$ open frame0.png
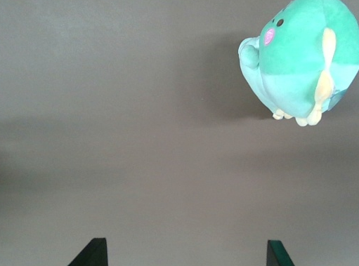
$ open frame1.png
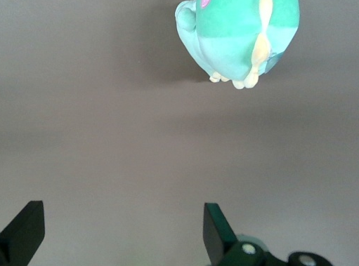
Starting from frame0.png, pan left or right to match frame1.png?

right

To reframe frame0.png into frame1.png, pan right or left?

right

